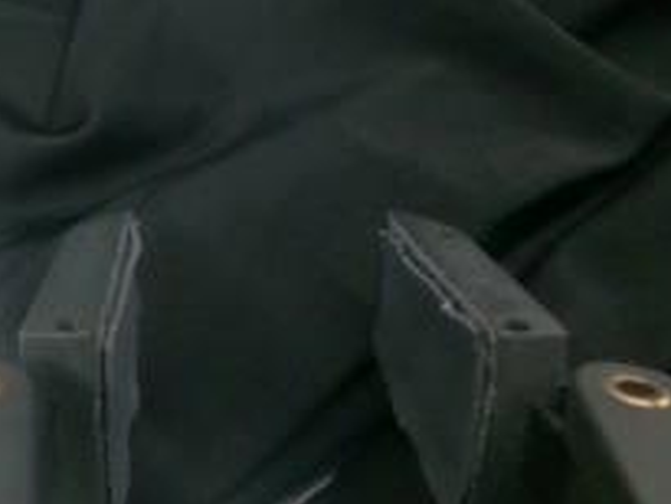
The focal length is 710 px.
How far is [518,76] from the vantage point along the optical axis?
0.474 feet

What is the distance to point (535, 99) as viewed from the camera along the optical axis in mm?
142

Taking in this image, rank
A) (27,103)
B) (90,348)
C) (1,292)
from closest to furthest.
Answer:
(90,348) < (1,292) < (27,103)

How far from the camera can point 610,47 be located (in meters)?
0.155

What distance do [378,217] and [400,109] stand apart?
26 mm

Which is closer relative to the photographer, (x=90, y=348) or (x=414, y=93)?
(x=90, y=348)

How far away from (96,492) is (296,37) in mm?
109

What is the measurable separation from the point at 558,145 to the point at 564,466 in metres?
0.077

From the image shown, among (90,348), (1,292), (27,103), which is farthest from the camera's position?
(27,103)

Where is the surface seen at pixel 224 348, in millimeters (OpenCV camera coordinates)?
(-17, 15, 110)

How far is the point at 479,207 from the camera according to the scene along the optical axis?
12.7cm

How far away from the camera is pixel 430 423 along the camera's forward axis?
8.6 cm

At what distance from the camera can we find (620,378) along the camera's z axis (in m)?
0.073

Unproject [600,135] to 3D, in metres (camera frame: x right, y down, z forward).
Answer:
(0.046, -0.021, 0.137)

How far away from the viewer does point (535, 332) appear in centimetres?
7.5

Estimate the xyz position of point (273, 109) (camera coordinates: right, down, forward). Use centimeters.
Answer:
(-1.3, -2.8, 14.1)

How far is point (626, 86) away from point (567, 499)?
0.092 m

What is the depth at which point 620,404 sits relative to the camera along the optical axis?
69mm

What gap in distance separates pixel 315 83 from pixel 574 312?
0.065 m

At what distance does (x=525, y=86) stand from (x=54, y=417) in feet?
0.364

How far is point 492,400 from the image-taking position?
0.075 m

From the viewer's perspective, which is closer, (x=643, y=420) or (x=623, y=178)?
(x=643, y=420)

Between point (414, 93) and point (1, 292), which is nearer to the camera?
point (1, 292)
